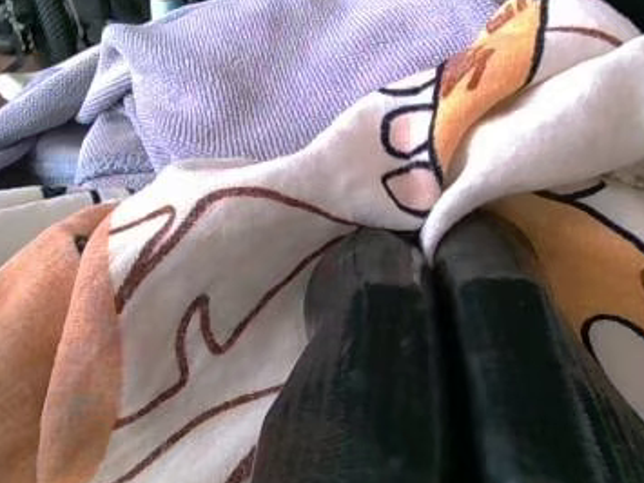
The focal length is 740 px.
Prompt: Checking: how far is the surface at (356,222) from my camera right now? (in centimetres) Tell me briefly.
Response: From the viewpoint of this photo, the surface at (356,222) is 9.7 centimetres away.

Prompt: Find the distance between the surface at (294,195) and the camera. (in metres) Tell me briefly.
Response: The distance between the lens and the surface at (294,195) is 0.097 metres.

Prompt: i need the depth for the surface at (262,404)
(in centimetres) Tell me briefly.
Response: The z-distance from the camera to the surface at (262,404) is 9.6 centimetres.

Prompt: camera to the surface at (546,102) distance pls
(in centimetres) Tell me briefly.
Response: From where the picture was taken, the surface at (546,102) is about 9.2 centimetres away.

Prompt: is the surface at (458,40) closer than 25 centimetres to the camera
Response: Yes.

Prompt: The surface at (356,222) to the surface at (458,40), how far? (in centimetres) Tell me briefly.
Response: As the crow flies, the surface at (356,222) to the surface at (458,40) is 5.8 centimetres.

